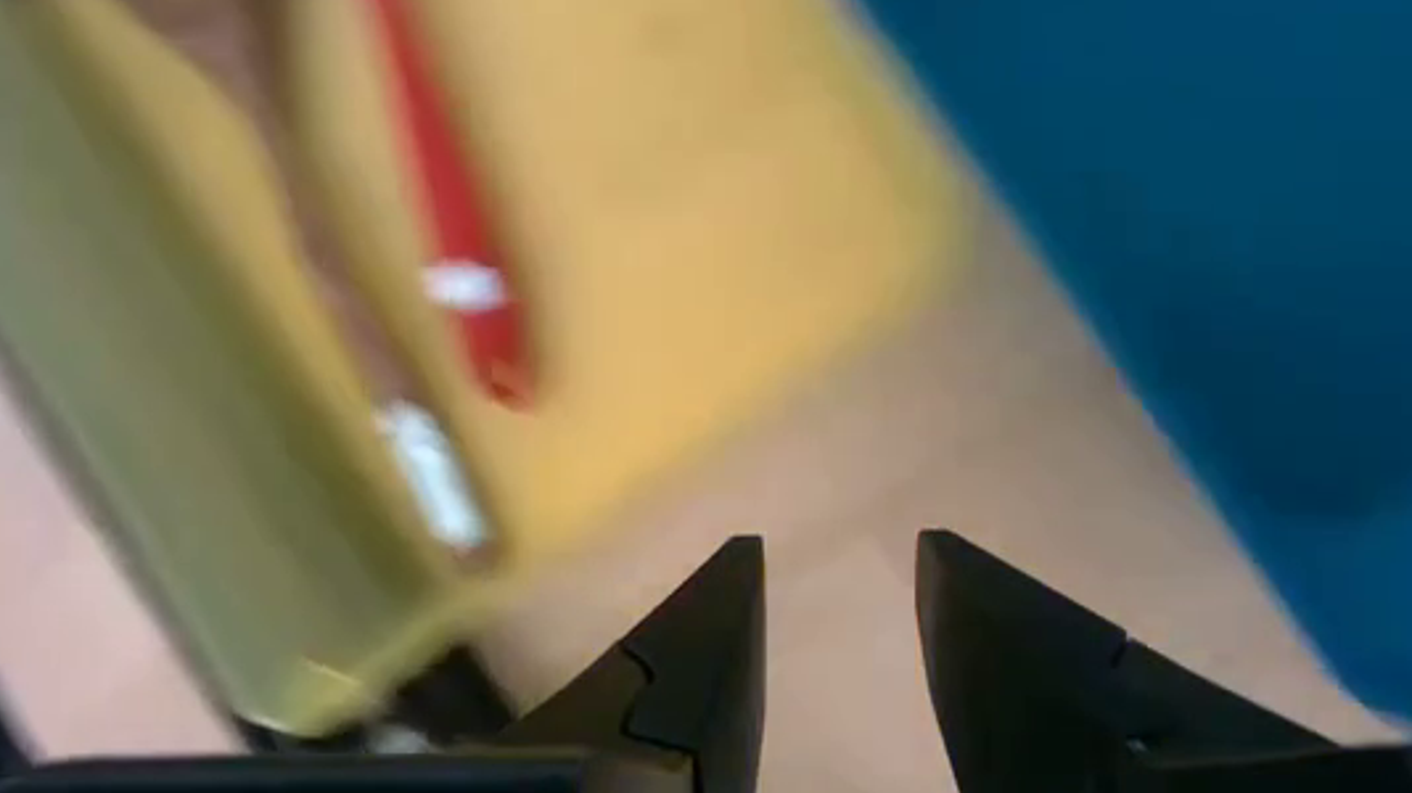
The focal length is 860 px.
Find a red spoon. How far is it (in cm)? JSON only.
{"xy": [466, 284], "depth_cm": 22.9}
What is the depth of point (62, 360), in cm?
21.9
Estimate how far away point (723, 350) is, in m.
0.222
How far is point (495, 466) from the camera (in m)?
0.246
